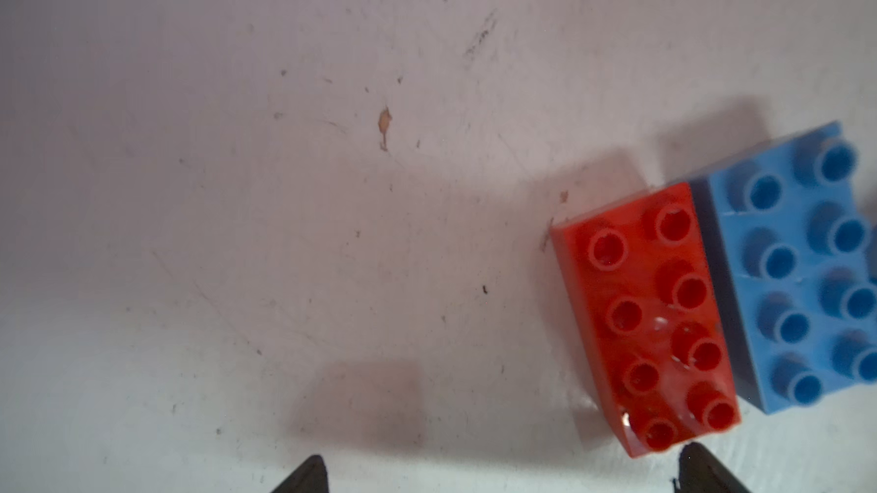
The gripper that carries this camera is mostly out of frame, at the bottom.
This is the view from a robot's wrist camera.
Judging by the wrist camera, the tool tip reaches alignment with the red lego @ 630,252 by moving up.
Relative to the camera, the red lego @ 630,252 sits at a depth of 8.4 cm.
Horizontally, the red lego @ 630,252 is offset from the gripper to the right.
